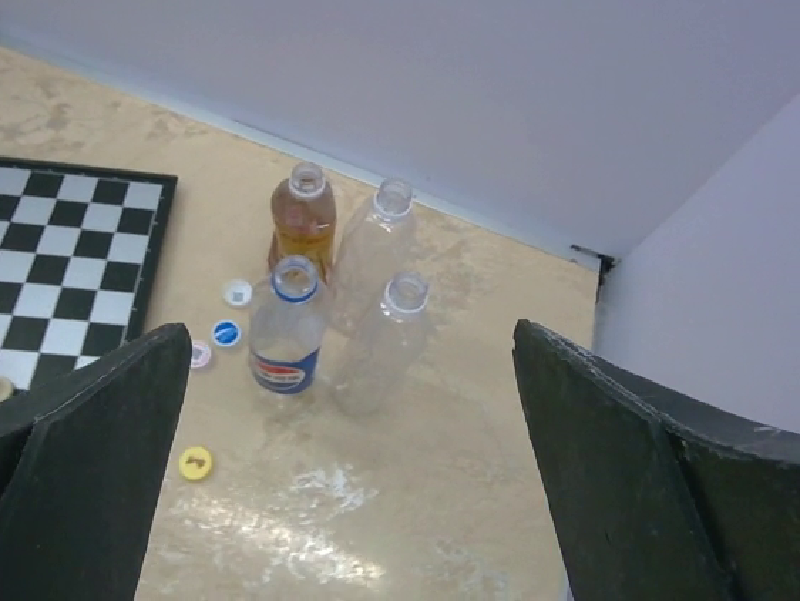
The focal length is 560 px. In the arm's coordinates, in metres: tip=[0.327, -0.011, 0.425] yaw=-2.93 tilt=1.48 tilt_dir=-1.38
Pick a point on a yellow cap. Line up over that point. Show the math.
Yellow cap: at (194, 459)
Where the gripper would land: (286, 554)
Offset right in the image ≈ -0.088 m
Offset up in the image ≈ 0.074 m
Image right, in the arm's axes = (cos(yaw), sin(yaw)) = (cos(-2.93), sin(-2.93)) = (-0.978, -0.210)
Image up, in the arm's axes = (-sin(yaw), cos(yaw)) = (0.210, -0.978)
Move = offset right × image right + offset up × image up = -0.088 × (-0.978, -0.210) + 0.074 × (0.210, -0.978) = (0.102, -0.054) m
Target = tip + move = (0.327, -0.011) + (0.102, -0.054) = (0.429, -0.065) m
Length of the move = √(0.102² + (-0.054)²) = 0.115 m
Lined up before moving (within 0.02 m)? 0.115 ≥ 0.02, so no
